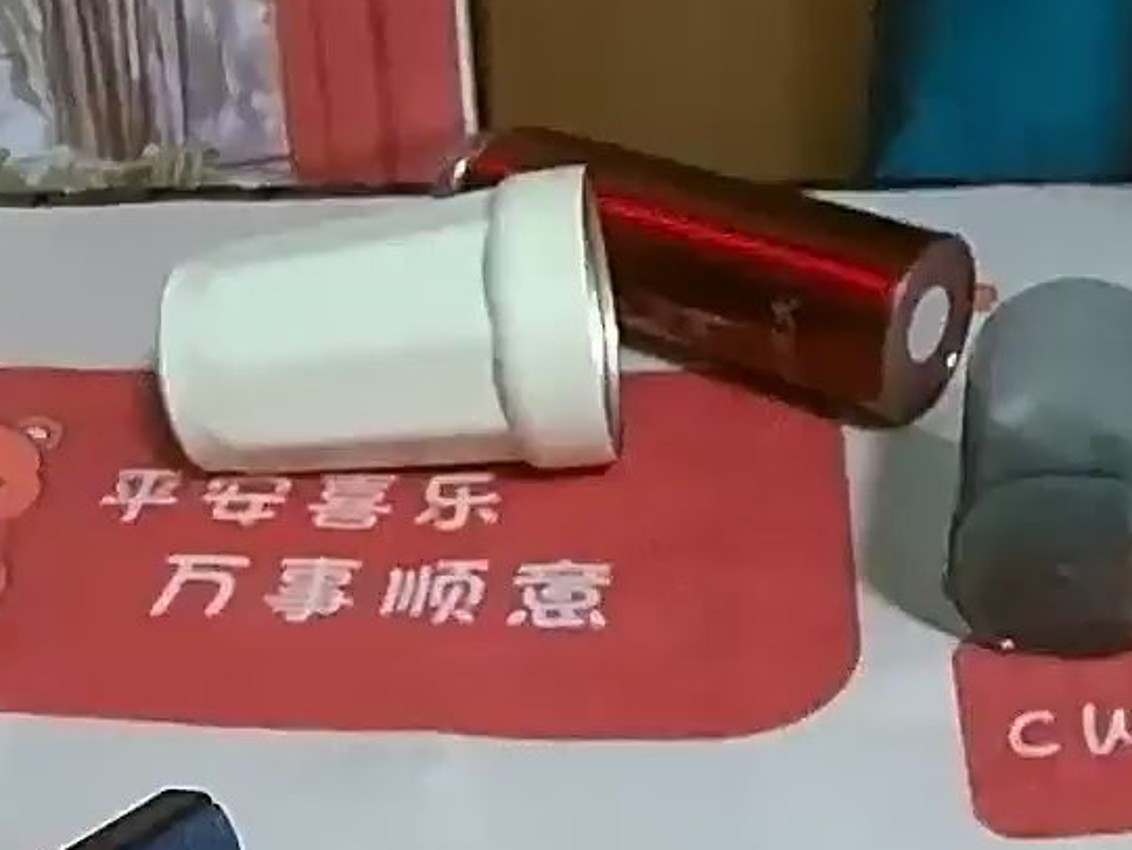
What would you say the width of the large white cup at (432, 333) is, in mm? The large white cup at (432, 333): about 78mm.
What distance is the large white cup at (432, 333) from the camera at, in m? Maybe 0.438m.
